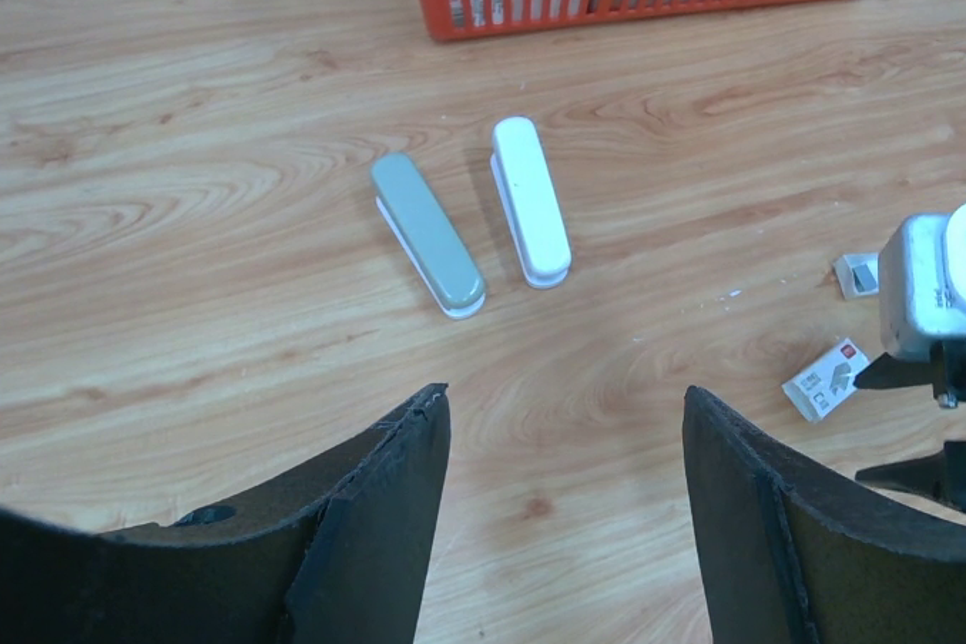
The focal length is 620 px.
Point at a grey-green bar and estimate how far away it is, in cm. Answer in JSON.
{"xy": [411, 207], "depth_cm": 36.9}
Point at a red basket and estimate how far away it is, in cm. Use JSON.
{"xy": [473, 4], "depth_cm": 42.4}
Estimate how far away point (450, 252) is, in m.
0.370
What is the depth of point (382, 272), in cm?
40.4
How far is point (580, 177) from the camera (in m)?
0.443
